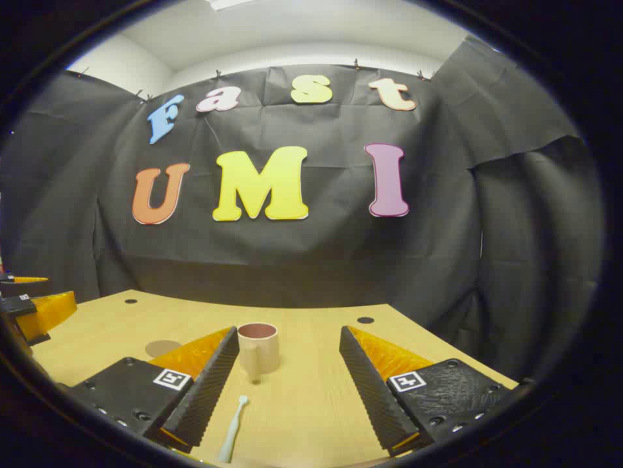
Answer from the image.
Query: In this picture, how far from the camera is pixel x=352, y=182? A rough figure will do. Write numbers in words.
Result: twenty-eight inches
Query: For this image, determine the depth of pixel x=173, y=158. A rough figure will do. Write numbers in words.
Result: twenty-nine inches
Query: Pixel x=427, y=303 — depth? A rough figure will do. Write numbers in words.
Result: twenty-eight inches
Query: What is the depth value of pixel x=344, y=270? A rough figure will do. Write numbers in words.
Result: twenty-eight inches
